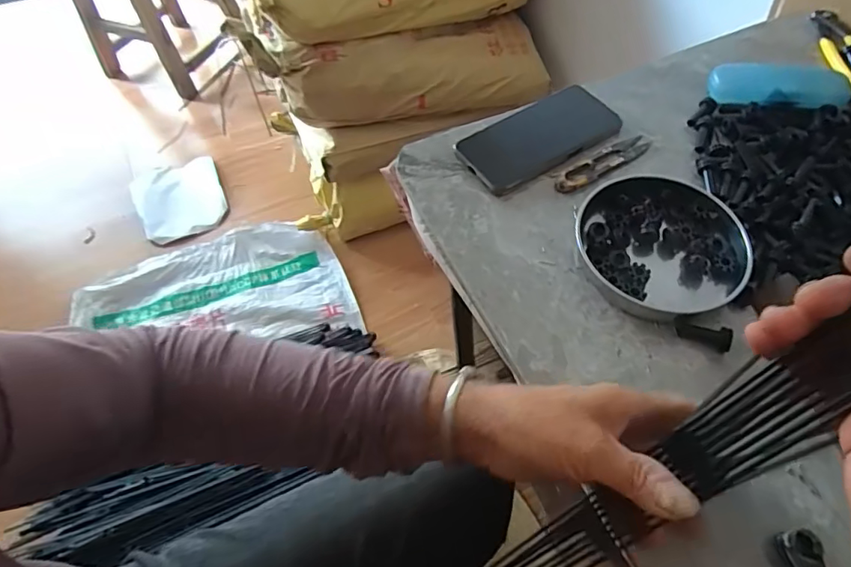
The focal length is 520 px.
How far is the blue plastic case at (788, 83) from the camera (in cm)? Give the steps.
Opposite edges: (707, 83), (850, 88)
Actual size across the view ≈ 15.8 cm
Size in the image = sqrt((850 - 707)^2 + (88 - 83)^2) = 143 px
Depth = focal length * actual size / size in the image = 520 * 15.8 / 143 = 57.5 cm
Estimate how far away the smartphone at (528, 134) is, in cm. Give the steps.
Opposite edges: (474, 175), (606, 105)
Actual size across the view ≈ 15.0 cm
Size in the image = sqrt((606 - 474)^2 + (175 - 105)^2) = 149 px
Depth = focal length * actual size / size in the image = 520 * 15.0 / 149 = 52.3 cm
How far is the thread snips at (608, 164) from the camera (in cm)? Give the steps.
Opposite edges: (555, 190), (648, 137)
Actual size across the view ≈ 10.4 cm
Size in the image = sqrt((648 - 555)^2 + (190 - 137)^2) = 107 px
Depth = focal length * actual size / size in the image = 520 * 10.4 / 107 = 50.5 cm
